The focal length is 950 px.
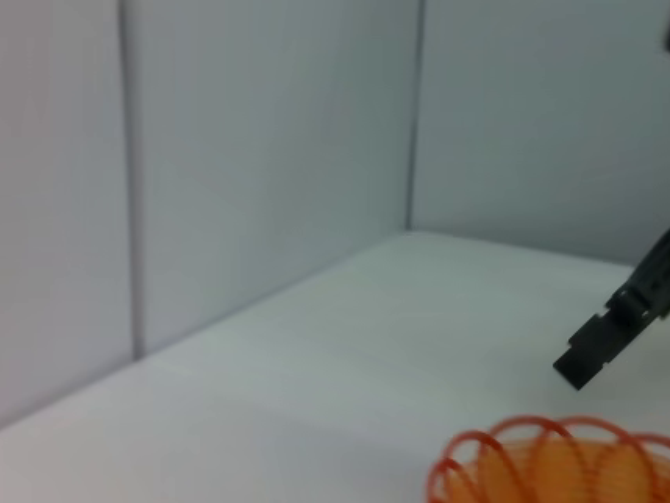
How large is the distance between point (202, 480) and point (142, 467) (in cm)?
3.3

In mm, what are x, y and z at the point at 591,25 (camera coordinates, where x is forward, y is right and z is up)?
(853, 231, 204)

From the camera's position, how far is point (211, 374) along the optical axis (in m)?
0.603

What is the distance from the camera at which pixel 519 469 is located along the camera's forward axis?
0.419 metres

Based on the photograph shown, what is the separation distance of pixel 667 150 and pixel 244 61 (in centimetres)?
42.4

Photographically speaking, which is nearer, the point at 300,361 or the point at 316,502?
the point at 316,502

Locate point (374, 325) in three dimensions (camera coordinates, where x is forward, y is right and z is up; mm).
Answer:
(698, 29, -54)

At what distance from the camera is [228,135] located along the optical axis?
644 millimetres

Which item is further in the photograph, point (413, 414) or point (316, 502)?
point (413, 414)

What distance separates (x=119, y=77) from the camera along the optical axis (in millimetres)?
535

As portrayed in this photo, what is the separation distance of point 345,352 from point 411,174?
345mm

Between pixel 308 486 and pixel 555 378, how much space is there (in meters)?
0.212

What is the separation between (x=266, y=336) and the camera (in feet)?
2.191

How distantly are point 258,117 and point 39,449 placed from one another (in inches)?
10.97

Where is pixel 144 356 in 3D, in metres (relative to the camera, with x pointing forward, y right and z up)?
(0.620, -0.123, -0.068)

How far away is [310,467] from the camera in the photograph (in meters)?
0.497

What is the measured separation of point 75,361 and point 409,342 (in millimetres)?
230

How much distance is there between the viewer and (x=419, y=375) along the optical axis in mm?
615

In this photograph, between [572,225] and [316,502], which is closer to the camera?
[316,502]

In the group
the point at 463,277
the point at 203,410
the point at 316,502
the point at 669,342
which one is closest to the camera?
the point at 316,502

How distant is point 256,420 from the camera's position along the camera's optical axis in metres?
0.545

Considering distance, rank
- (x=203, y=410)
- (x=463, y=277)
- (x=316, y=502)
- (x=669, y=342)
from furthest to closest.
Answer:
(x=463, y=277)
(x=669, y=342)
(x=203, y=410)
(x=316, y=502)

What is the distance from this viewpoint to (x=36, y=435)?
20.38 inches
